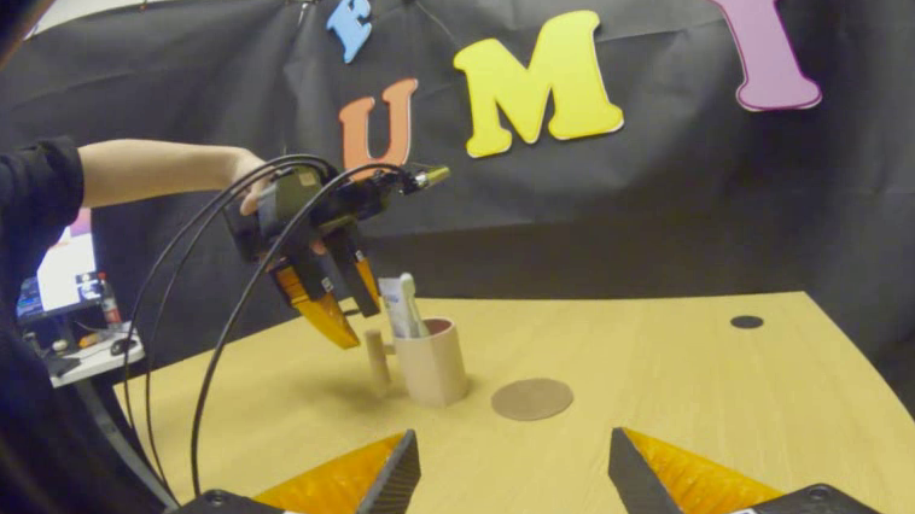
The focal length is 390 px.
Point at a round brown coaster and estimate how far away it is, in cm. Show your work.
Location: (536, 397)
Endpoints: (491, 403), (572, 395)
Size in the image = sqrt((572 - 491)^2 + (403 - 395)^2) = 81 px
Physical size ≈ 9.2 cm
Depth = focal length * physical size / size in the image = 390 * 9.2 / 81 = 44.3 cm
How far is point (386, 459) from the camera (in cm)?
11.9
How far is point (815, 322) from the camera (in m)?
0.434
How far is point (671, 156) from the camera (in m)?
0.611
